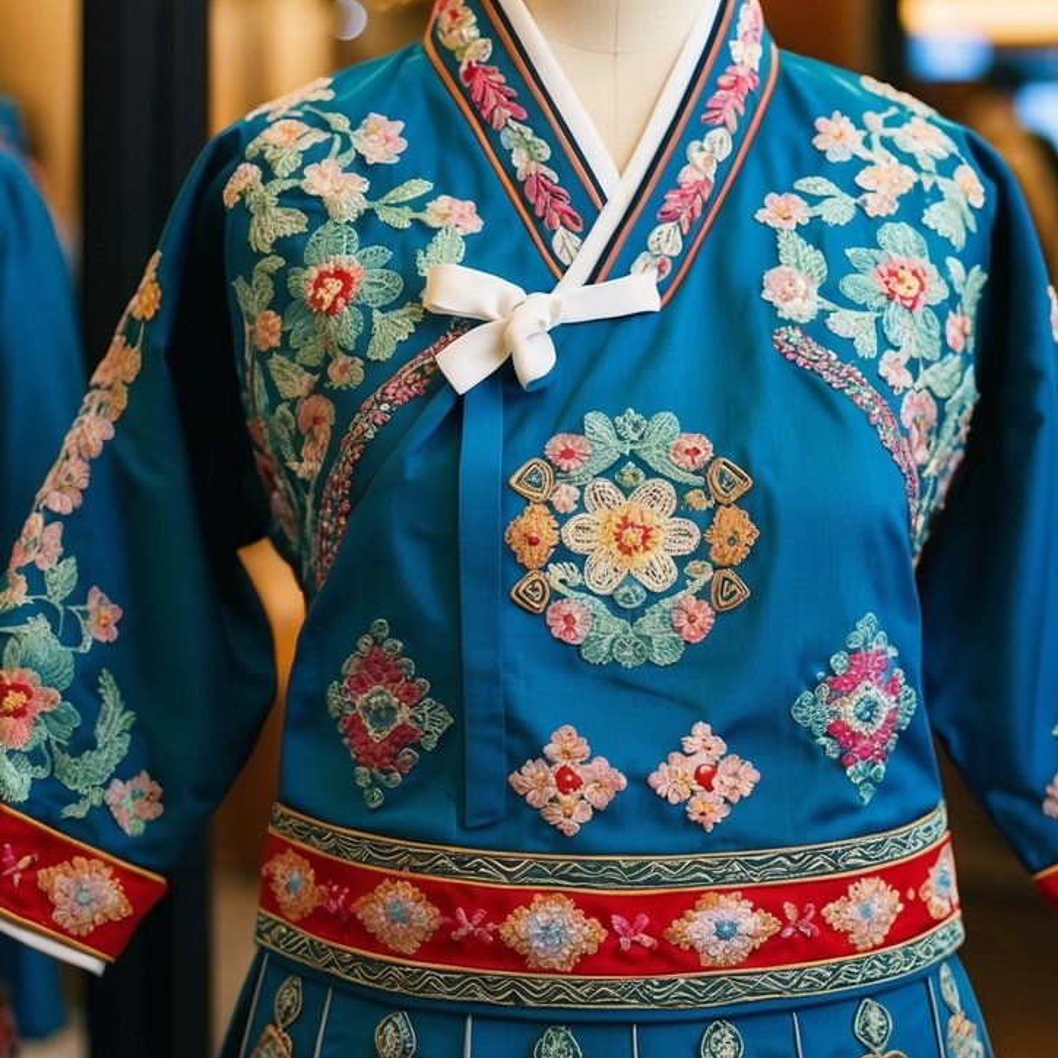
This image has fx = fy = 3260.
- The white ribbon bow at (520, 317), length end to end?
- Based on the photo, the length of the white ribbon bow at (520, 317) is estimated at 0.12 m.
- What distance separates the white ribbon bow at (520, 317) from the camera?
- The distance from the camera to the white ribbon bow at (520, 317) is 1.67 m.
